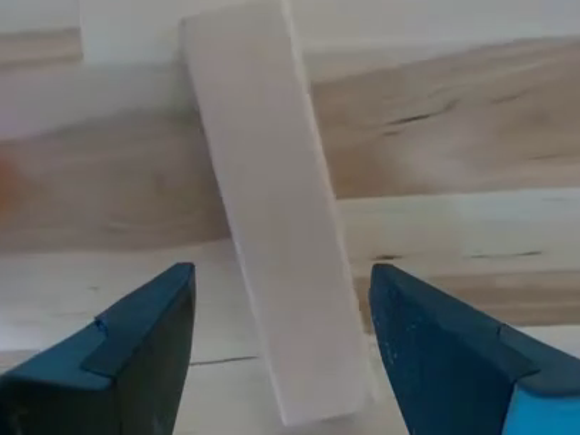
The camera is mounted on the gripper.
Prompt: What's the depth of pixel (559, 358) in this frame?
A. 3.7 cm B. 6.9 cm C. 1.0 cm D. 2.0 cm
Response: B

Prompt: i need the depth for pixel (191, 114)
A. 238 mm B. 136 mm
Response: B

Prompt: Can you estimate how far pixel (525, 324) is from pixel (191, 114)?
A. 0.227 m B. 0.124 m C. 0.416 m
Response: B

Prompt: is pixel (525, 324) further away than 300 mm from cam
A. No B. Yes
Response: A

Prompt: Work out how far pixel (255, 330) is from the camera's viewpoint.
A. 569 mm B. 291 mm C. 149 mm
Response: C

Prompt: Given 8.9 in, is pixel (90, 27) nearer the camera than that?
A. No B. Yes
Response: B

